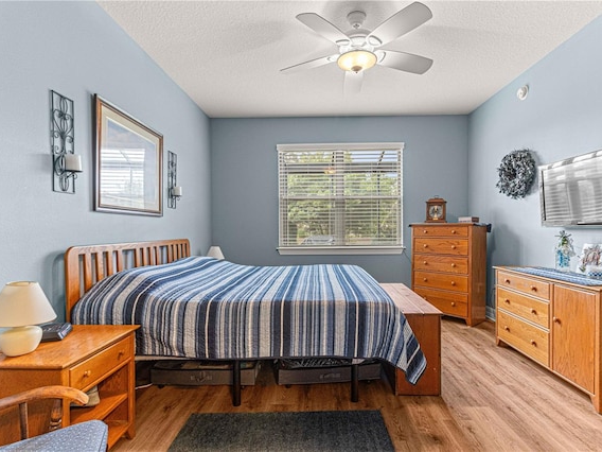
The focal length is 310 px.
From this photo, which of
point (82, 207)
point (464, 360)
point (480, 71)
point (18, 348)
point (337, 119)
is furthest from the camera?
point (337, 119)

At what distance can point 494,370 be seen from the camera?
8.07 ft

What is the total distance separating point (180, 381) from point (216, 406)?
0.36 m

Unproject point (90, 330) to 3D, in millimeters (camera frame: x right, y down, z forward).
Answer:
(-1134, 565, 1747)

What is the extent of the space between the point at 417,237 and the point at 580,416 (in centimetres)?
236

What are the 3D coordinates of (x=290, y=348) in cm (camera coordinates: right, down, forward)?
(-6, 75, 192)

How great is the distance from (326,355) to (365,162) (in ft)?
10.6

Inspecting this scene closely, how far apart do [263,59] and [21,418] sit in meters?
2.98

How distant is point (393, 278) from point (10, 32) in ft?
14.3

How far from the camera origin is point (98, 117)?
223 cm

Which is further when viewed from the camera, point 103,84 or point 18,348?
point 103,84

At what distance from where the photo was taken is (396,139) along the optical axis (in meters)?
4.46

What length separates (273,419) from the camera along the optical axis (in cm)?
192

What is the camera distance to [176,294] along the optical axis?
206 cm

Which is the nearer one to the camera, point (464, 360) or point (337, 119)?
point (464, 360)

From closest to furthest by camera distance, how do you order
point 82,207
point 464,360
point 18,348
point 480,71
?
point 18,348
point 82,207
point 464,360
point 480,71

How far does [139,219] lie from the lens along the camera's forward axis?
9.19 ft

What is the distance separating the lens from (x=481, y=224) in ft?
12.2

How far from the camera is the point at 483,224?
149 inches

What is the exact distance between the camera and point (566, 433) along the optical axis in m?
1.71

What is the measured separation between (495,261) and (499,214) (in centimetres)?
59

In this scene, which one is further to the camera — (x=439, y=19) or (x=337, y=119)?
(x=337, y=119)

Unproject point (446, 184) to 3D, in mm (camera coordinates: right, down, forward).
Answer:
(2139, -613, 4462)
